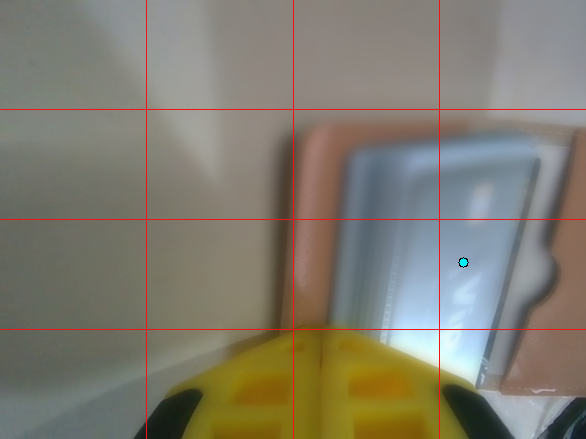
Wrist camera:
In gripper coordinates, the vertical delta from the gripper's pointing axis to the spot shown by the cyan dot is 1.1 cm up.
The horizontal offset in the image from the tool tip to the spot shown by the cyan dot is 3.9 cm right.
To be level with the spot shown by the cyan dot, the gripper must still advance 1.9 cm.
